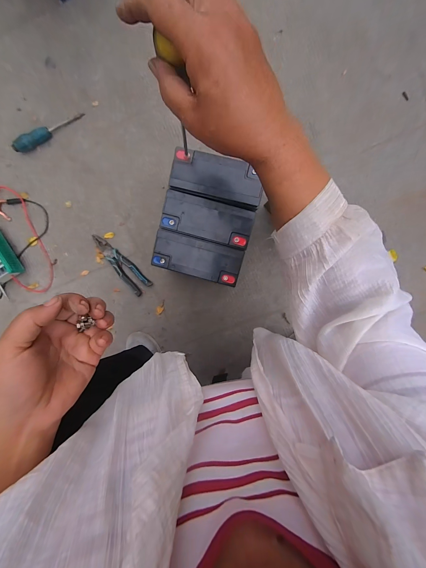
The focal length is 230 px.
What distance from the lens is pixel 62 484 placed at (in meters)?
0.195

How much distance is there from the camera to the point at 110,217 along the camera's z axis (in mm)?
612

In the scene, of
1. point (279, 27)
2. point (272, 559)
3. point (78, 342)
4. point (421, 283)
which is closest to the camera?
point (272, 559)

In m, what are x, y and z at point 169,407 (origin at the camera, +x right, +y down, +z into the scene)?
(-0.046, 0.129, 0.245)

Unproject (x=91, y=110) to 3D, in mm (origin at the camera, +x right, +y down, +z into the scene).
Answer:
(-302, -432, 582)

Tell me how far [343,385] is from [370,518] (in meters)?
0.087

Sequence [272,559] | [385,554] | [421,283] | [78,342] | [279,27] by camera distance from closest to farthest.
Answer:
[385,554] < [272,559] < [78,342] < [279,27] < [421,283]

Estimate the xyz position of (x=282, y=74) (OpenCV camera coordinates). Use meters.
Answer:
(0.162, -0.491, 0.548)

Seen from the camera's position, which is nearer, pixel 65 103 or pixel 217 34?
pixel 217 34

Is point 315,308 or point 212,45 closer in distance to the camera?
point 212,45

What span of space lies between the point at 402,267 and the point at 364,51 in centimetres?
51.3

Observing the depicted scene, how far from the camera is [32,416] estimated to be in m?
0.198

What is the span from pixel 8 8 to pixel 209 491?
1.018 m

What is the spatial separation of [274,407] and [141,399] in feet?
0.532

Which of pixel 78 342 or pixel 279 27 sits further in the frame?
pixel 279 27

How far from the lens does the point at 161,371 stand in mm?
343

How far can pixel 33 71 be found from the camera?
57.0cm

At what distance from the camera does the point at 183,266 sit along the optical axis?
0.465 meters

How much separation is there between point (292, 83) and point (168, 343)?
2.373ft

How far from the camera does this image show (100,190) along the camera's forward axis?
59.9cm

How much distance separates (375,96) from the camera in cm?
54.5

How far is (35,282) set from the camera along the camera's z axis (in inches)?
25.99

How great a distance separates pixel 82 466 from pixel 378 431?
253mm
